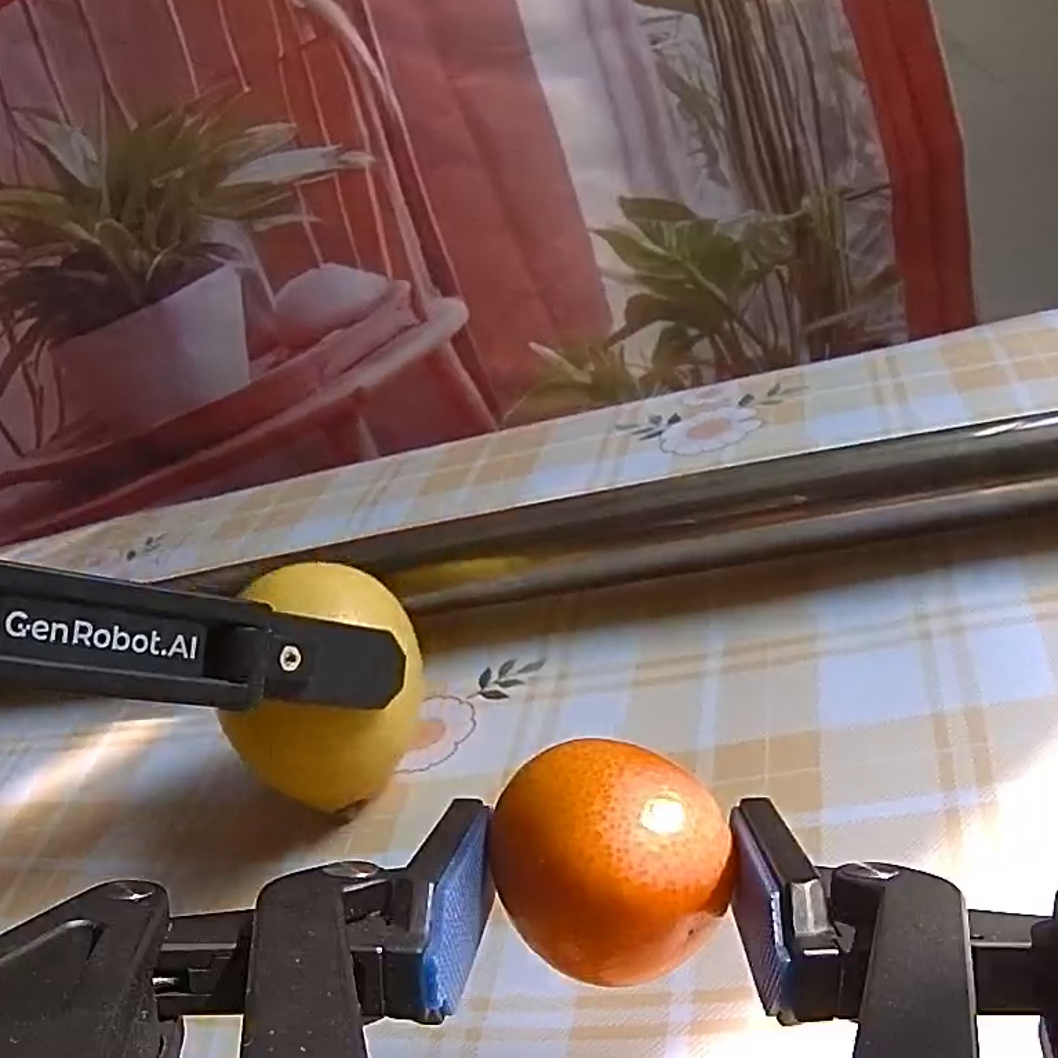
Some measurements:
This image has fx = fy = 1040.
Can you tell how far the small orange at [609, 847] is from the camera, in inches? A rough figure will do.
About 5 inches

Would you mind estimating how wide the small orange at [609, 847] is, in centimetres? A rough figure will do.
About 3 centimetres

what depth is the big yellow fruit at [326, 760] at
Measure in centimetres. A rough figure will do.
About 24 centimetres

